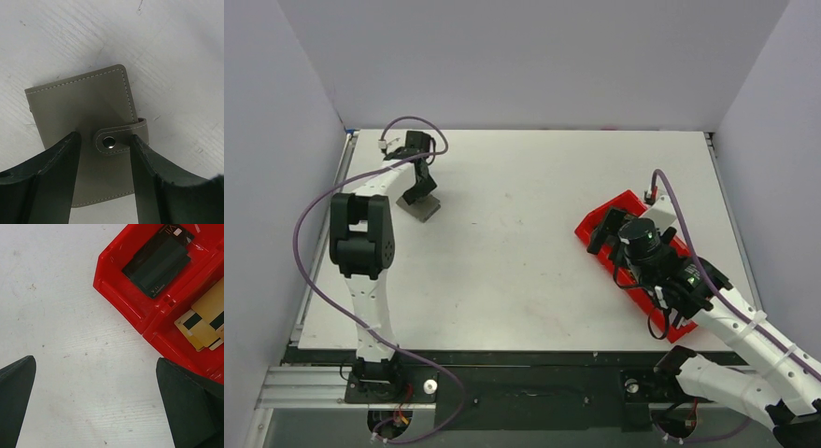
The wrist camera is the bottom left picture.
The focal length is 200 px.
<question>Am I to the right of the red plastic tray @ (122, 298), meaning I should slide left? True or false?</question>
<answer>false</answer>
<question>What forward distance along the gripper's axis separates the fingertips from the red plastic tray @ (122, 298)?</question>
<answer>Around 16.4 centimetres to go.</answer>
